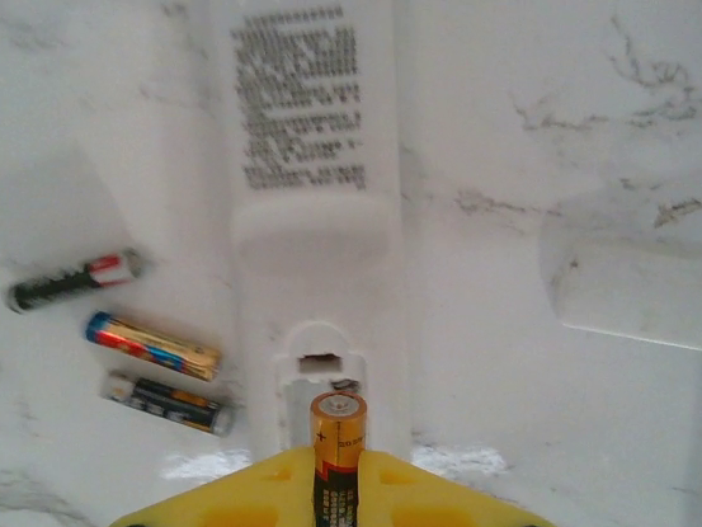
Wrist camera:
Is the open-backed remote at <315, 165> set back farther from the camera than point <155, 255>?
1. Yes 2. No
2
For point <474, 446> and point <297, 287>, whose distance to the camera is larger?
1. point <474, 446> 2. point <297, 287>
1
Estimate the camera's range to point <479, 137>.
1. 9.4 centimeters 2. 14.5 centimeters
2
